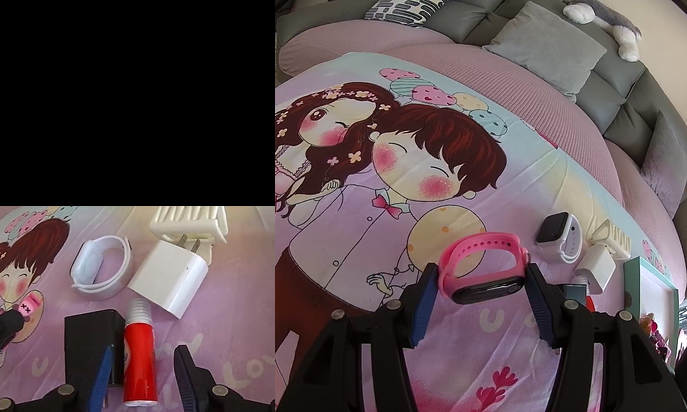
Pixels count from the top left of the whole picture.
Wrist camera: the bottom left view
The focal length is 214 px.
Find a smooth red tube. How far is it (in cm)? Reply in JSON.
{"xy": [139, 361], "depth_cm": 11.9}
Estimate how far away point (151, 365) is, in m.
0.121
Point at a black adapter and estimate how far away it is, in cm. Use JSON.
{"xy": [87, 340], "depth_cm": 13.4}
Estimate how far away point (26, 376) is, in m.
0.170
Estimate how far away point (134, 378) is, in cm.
11.4
